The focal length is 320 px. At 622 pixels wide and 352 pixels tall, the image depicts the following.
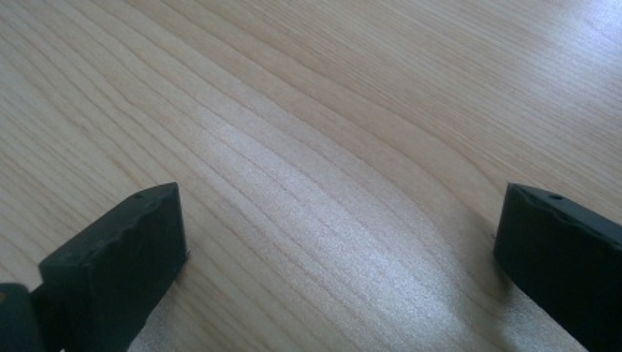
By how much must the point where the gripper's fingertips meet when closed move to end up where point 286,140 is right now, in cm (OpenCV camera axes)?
(-1.7, -1.9, 0.2)

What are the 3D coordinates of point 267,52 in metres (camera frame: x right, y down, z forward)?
(-0.018, -0.052, 0.134)

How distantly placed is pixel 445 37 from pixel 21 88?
0.175 m

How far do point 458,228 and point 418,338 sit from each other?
0.035m

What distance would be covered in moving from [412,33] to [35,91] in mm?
156

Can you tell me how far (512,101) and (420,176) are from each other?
52 mm

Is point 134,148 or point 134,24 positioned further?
point 134,24

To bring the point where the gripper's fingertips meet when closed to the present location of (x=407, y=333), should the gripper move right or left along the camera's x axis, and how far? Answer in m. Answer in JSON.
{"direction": "right", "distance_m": 0.018}

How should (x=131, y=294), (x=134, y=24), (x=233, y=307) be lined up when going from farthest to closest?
(x=134, y=24)
(x=233, y=307)
(x=131, y=294)

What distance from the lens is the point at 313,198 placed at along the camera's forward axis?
4.12 inches

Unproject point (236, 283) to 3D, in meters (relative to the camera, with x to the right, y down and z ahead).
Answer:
(-0.021, 0.032, 0.093)

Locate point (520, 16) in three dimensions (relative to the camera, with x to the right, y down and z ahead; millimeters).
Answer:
(95, -72, 143)

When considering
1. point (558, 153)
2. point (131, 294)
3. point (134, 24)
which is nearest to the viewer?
point (131, 294)

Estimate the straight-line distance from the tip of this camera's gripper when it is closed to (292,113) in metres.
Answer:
0.034

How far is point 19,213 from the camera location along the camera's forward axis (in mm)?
102

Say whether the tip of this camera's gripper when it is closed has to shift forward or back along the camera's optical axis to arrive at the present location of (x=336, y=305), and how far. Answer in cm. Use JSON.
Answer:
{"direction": "back", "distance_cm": 2.2}

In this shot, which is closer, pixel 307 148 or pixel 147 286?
pixel 147 286

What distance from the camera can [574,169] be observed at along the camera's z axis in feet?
0.357

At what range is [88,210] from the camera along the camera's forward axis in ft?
0.337

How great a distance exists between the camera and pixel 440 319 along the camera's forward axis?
0.089 m

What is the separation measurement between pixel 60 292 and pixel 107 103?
0.092 meters

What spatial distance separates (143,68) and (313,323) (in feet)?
0.384

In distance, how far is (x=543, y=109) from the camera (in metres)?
0.120

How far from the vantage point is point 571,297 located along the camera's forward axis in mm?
64

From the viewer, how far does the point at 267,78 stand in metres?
0.127

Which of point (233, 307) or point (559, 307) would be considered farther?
point (233, 307)

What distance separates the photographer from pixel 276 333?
0.087 meters
